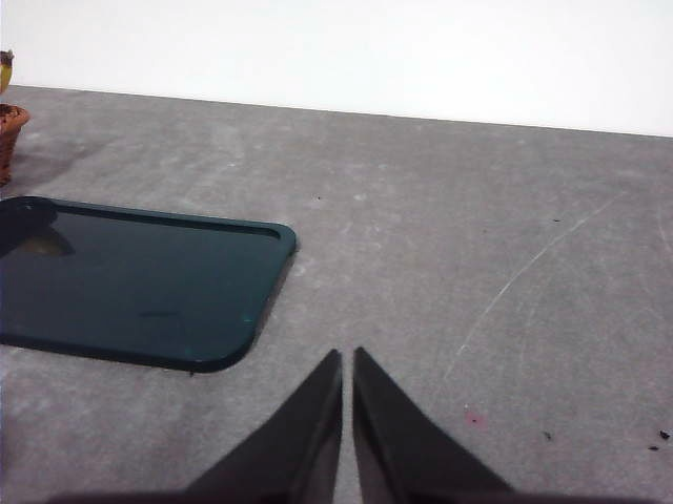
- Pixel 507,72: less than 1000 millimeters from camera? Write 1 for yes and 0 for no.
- 1
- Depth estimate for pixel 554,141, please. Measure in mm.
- roughly 633 millimeters
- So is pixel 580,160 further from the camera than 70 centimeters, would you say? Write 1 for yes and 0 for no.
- 0
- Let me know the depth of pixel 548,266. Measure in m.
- roughly 0.378 meters
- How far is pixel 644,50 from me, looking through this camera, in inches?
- roughly 23.9 inches
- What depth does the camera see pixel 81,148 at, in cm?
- roughly 54.4 centimeters
